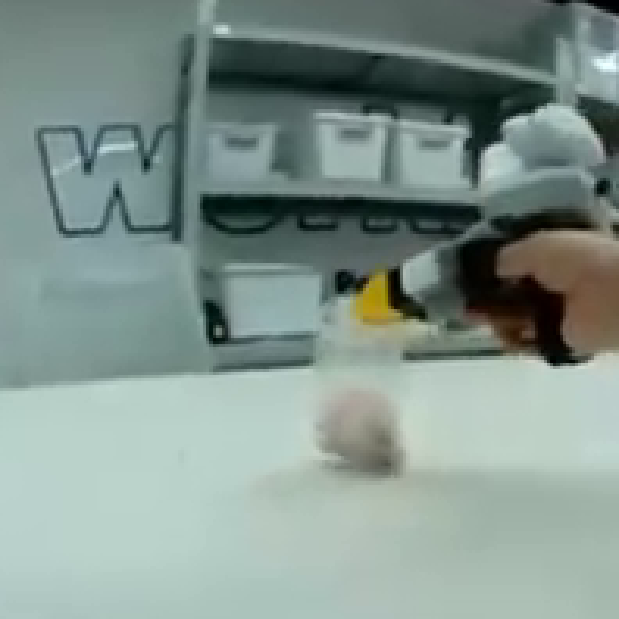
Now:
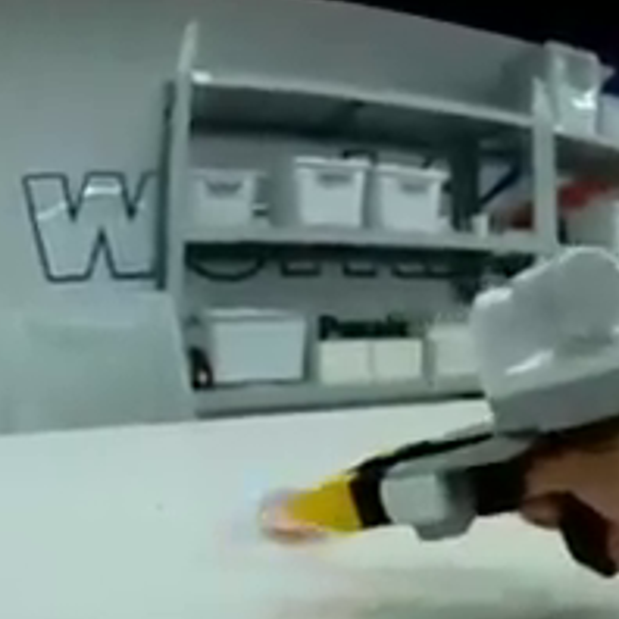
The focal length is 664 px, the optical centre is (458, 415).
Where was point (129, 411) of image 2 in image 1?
[145, 364]
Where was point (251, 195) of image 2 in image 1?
[269, 149]
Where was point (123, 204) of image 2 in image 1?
[139, 158]
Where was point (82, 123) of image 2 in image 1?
[98, 77]
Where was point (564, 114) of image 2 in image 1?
[587, 74]
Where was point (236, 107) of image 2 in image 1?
[255, 61]
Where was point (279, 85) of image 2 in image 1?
[300, 39]
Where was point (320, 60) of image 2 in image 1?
[340, 16]
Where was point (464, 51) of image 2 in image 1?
[486, 10]
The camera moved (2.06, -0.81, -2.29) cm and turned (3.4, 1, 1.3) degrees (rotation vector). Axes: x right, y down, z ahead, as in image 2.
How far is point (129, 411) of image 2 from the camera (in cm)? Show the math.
Same point in image 1: (145, 364)
Lens distortion: too large to triangulate
Estimated depth: about 142.1 cm
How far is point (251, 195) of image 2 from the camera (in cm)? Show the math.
Same point in image 1: (269, 149)
Lens distortion: too large to triangulate
Estimated depth: about 275.5 cm
